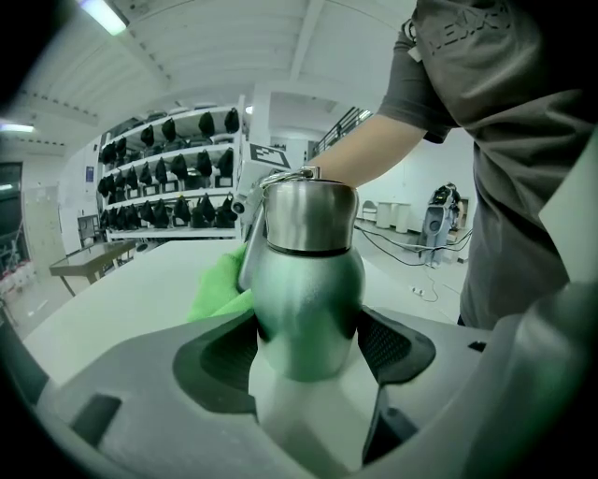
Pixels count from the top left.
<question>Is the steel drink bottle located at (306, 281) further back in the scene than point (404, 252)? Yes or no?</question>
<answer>no</answer>
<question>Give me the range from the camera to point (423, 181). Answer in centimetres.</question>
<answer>That's 266.4cm.</answer>
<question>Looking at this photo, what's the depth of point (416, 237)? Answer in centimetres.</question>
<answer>I'd estimate 279.1cm.</answer>
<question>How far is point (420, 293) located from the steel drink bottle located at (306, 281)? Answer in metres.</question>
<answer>About 1.824m apart.</answer>
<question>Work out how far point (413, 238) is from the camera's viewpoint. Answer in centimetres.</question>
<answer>The camera is 274.3cm from point (413, 238).</answer>
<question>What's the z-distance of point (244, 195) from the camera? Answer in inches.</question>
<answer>I'd say 6.8in.</answer>
